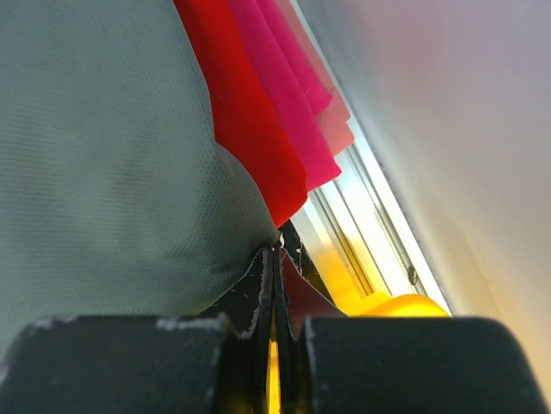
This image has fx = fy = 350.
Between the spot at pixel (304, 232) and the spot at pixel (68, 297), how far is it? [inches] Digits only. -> 5.3
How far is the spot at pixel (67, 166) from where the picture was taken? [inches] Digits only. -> 4.7
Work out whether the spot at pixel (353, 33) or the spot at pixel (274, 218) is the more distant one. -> spot at pixel (353, 33)
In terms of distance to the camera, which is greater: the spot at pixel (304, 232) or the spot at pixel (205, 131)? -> spot at pixel (304, 232)
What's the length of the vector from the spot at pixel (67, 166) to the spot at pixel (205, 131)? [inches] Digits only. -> 2.0
